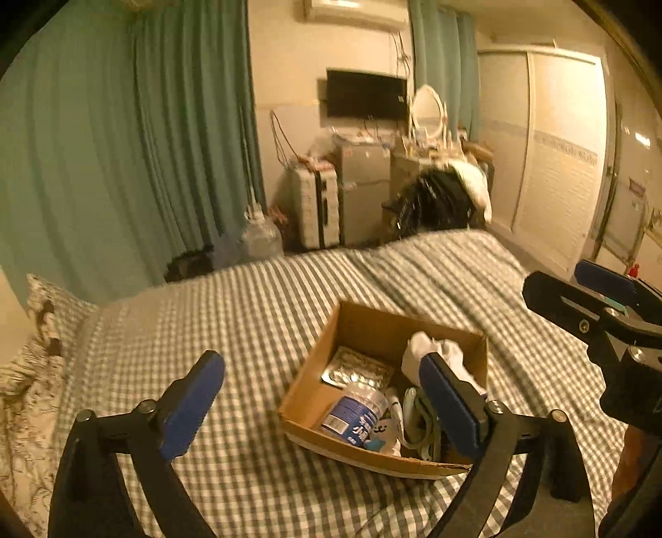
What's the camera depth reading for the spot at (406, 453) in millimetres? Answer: 264 mm
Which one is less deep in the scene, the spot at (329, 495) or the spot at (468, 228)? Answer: the spot at (329, 495)
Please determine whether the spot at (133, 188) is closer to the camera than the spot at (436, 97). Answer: yes
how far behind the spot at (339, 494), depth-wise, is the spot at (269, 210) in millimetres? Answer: 1743 mm
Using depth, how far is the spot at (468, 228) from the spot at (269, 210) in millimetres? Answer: 1475 mm
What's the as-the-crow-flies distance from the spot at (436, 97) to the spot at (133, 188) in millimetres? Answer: 2575 mm
